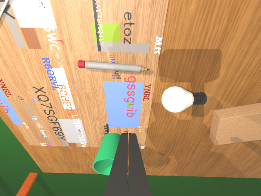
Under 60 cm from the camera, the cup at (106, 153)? yes
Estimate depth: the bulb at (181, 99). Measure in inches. 9.5 in
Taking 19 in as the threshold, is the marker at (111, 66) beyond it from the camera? no
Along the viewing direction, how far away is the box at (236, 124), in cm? 30.4 cm
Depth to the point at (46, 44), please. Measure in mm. 231 mm
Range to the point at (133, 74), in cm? 26.4 cm
